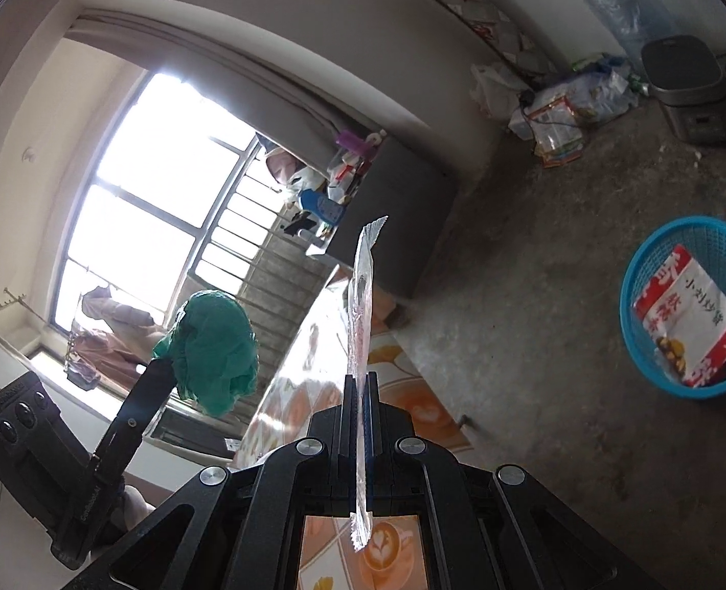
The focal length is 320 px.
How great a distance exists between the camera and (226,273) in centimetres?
235.3

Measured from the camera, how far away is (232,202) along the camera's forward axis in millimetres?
2229

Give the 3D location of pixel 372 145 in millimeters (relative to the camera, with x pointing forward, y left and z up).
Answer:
(1180, -39, 610)

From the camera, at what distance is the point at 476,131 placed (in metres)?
1.13

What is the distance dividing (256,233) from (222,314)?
7.842ft

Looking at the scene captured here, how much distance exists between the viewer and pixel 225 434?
1.88 meters

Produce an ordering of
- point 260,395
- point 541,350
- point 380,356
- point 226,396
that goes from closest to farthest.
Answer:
point 226,396 < point 380,356 < point 541,350 < point 260,395

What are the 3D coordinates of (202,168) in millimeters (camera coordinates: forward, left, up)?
(2214, 1328, 1064)

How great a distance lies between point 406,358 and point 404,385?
0.144 ft

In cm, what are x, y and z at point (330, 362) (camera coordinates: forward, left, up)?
(41.5, 4.4, -9.1)

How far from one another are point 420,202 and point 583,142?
0.70 meters

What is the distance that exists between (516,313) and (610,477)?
0.49 meters

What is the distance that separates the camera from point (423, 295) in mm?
1198

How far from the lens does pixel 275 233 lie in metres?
2.39

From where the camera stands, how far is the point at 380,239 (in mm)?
1190

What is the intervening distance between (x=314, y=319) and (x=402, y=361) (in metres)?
0.28

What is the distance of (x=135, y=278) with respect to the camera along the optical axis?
2208 mm

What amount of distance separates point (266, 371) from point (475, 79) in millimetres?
2602

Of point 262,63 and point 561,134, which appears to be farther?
point 262,63

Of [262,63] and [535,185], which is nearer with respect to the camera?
[535,185]

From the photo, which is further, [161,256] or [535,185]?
[161,256]

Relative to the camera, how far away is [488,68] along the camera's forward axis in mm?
950

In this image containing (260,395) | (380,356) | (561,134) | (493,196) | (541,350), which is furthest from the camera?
(260,395)
